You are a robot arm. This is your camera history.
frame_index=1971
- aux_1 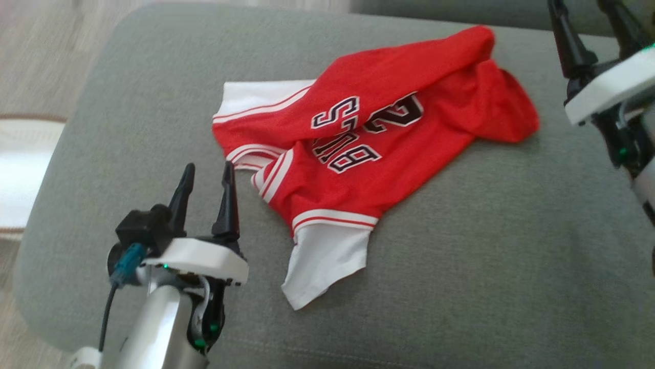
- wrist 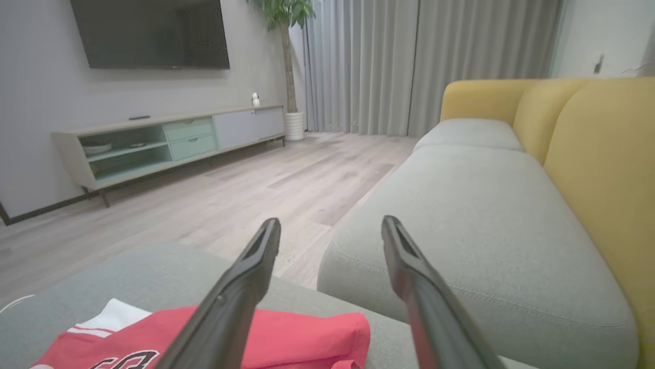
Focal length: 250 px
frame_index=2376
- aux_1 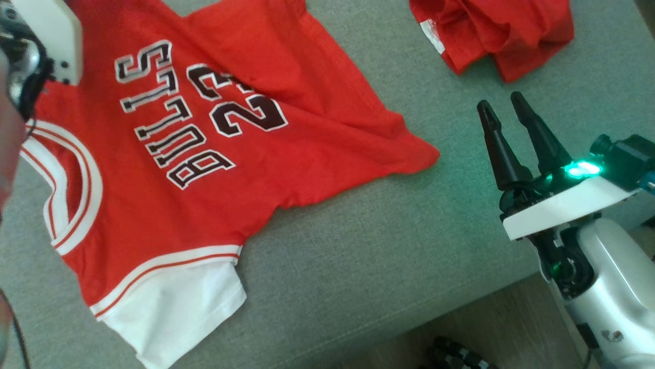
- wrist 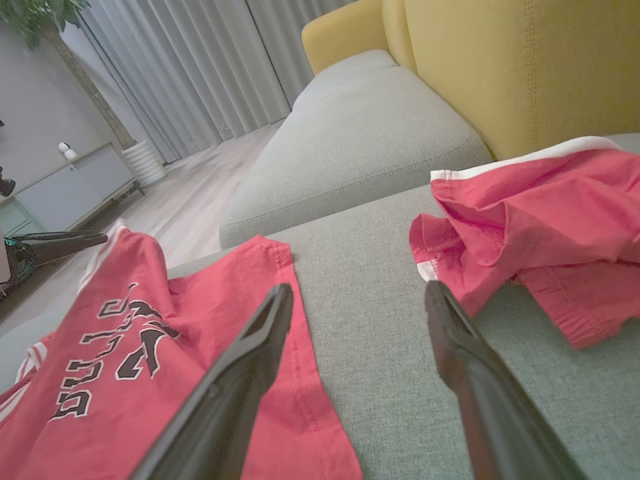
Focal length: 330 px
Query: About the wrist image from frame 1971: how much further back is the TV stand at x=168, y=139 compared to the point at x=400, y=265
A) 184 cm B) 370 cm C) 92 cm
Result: A
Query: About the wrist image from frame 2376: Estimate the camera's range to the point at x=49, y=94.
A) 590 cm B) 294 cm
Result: B
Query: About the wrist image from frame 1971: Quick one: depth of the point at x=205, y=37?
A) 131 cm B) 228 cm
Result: B
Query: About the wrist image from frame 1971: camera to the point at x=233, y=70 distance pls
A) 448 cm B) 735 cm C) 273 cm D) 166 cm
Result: C
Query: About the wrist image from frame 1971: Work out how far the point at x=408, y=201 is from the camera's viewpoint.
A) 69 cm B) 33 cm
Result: A
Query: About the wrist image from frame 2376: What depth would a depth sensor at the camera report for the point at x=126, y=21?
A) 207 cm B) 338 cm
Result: B
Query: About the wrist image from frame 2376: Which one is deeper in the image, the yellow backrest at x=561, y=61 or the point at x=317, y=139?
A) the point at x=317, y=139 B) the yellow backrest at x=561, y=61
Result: A
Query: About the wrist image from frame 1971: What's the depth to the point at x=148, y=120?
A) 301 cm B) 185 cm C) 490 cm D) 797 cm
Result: B
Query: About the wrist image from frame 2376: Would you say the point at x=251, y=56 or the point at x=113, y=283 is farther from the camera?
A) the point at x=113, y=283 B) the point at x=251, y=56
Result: B
